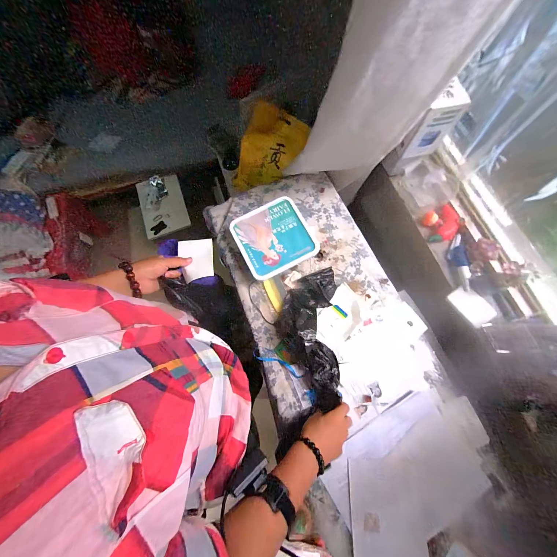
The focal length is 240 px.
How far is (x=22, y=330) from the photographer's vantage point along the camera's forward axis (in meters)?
0.194

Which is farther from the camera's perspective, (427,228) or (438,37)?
(427,228)

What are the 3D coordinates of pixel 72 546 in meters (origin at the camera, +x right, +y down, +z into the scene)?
(-0.126, 0.164, 0.145)

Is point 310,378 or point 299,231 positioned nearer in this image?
point 310,378

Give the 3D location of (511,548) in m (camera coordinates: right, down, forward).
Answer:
(0.434, 0.504, 0.443)

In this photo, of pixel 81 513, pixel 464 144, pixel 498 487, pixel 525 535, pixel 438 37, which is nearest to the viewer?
pixel 81 513

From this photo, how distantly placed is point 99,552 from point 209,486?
0.899ft

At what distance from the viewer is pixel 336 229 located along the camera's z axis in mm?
704

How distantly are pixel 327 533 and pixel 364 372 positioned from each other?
32.8 cm

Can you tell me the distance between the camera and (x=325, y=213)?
0.723m

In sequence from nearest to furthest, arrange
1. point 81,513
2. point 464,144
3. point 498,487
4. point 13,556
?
point 13,556, point 81,513, point 498,487, point 464,144

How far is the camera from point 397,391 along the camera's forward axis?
56.4 cm

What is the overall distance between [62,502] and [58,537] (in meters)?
0.016

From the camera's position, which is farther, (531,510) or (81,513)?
(531,510)

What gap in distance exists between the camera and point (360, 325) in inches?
24.09

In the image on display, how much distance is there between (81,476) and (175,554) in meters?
0.117

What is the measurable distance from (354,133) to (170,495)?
63.9 cm

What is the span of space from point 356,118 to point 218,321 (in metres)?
0.600

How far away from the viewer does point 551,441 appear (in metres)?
0.471

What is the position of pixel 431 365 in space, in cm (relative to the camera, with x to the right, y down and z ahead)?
(37.7, 21.4, 58.5)

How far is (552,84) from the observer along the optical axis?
0.413m

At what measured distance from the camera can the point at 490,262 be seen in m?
0.549

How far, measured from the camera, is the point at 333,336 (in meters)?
0.590
